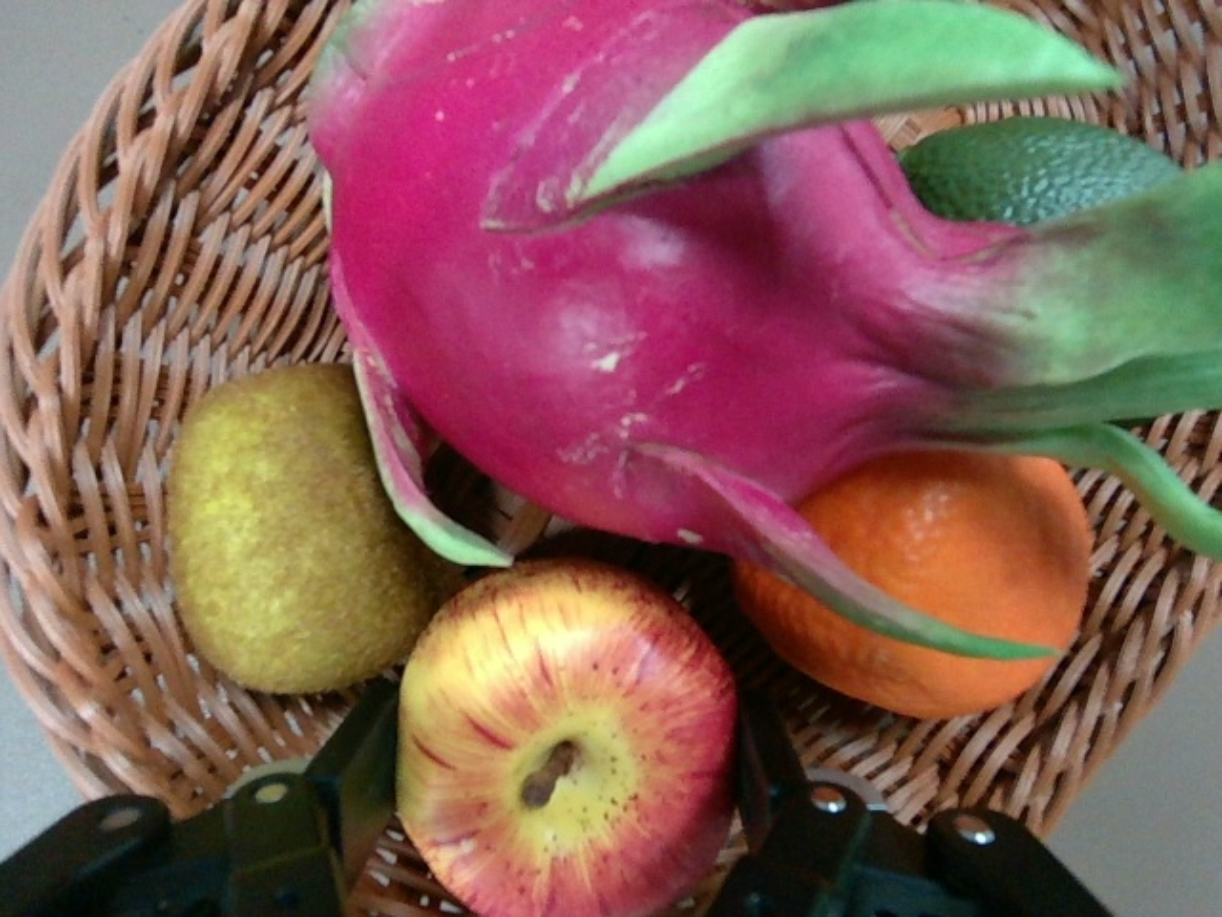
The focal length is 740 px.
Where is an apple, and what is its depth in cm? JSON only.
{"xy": [569, 705], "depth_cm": 13.2}
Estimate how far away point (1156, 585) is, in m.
0.171
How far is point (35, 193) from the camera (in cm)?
19.8
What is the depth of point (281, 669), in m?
0.140
